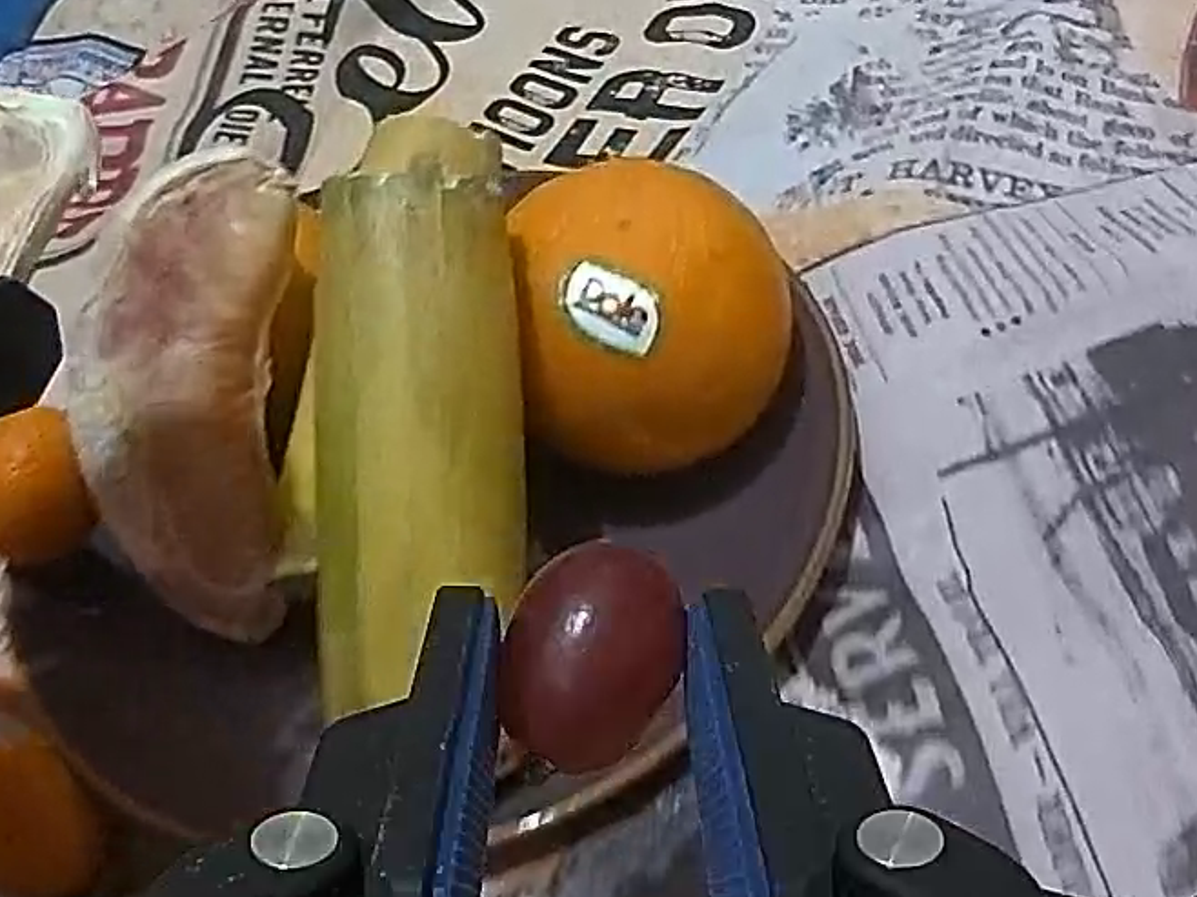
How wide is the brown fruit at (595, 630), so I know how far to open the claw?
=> 1.9 cm
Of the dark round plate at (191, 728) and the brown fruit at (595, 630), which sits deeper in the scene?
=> The dark round plate
